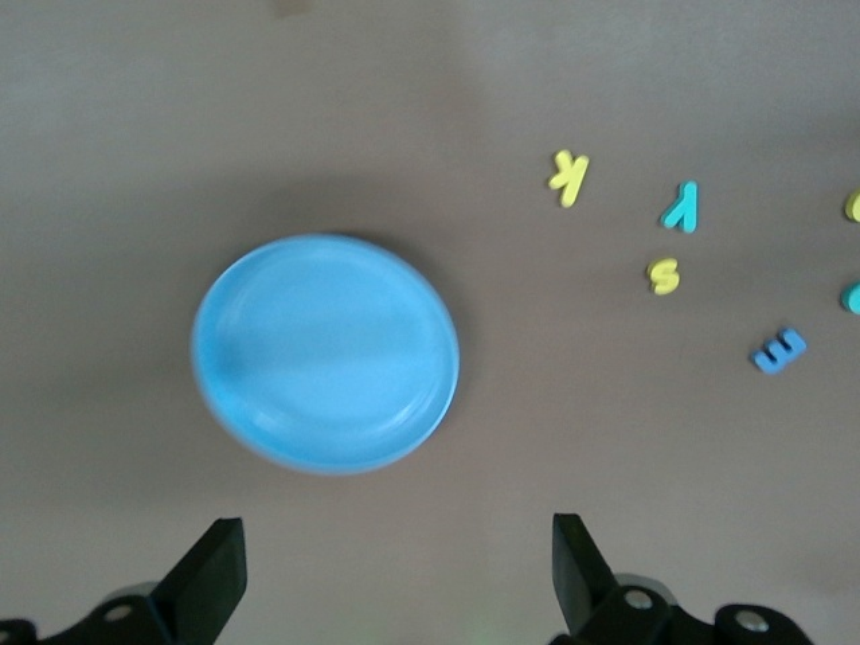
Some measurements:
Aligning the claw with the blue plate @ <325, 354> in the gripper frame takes 75 millimetres left and 21 millimetres up.
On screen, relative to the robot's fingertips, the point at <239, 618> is lower.
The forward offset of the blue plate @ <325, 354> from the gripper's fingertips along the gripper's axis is 246 millimetres.
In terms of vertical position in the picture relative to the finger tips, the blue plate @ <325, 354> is further up.
